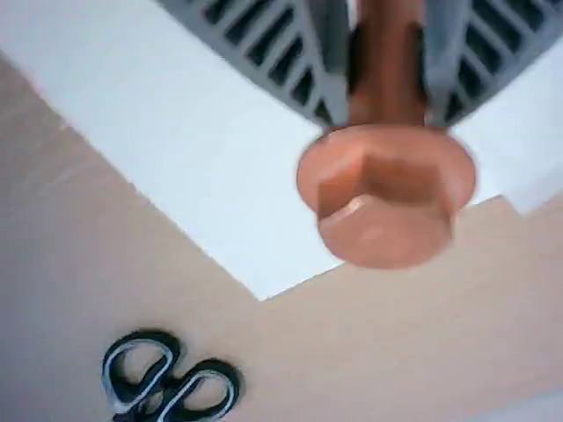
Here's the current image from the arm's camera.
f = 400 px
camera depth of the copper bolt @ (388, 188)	69 mm
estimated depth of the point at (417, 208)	68 mm
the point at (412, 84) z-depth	76 mm
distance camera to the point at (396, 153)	71 mm
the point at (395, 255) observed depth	76 mm
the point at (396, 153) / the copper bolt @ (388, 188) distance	7 mm
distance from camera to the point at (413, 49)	78 mm
